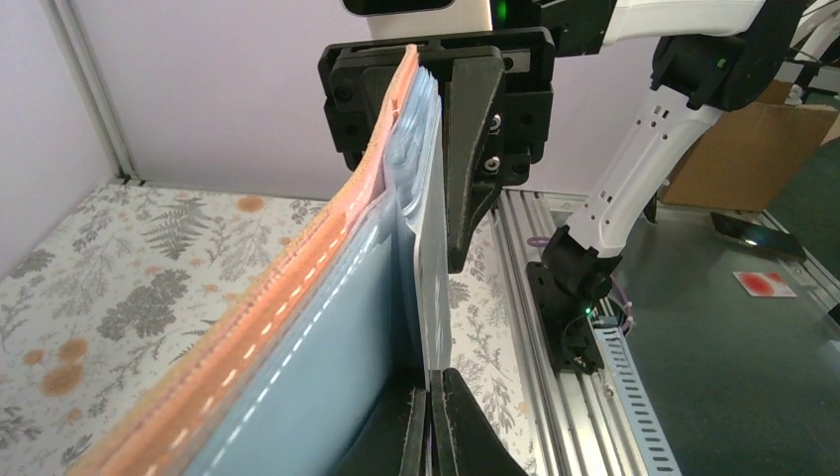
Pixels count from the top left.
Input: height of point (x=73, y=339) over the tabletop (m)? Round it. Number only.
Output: 0.00
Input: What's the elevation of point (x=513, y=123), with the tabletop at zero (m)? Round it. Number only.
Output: 0.40
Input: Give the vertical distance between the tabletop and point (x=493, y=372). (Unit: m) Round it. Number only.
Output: 0.00
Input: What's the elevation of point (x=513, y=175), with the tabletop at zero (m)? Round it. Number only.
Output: 0.38
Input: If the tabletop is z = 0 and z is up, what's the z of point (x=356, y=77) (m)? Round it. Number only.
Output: 0.41
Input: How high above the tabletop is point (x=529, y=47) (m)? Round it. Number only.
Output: 0.43
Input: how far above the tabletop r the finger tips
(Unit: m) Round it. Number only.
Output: 0.40
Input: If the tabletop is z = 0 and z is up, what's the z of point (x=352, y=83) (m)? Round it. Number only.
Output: 0.41
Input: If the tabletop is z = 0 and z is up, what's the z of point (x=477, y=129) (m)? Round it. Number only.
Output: 0.42
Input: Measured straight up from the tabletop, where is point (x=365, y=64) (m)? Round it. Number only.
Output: 0.42
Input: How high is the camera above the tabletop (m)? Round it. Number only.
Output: 0.48
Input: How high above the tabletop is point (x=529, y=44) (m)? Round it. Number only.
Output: 0.43
